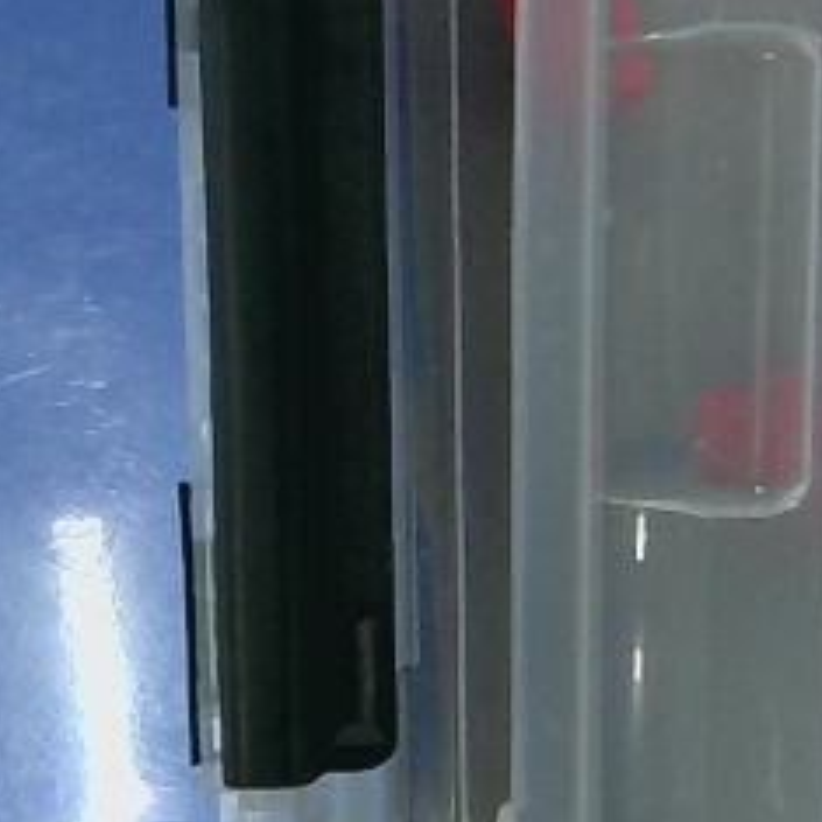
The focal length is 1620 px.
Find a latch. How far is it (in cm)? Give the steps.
Position in the image: (295, 267)
Edges: (207, 275), (386, 271)
Span in the image = √((386 - 207)² + (275 - 271)²) = 179 px
Actual span ≈ 3.2 cm
Distance = focal length × actual span / span in the image = 1620 × 3.2 / 179 = 29.0 cm
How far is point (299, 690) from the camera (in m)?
0.293
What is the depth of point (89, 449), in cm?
46.3
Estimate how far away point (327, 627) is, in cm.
29.5
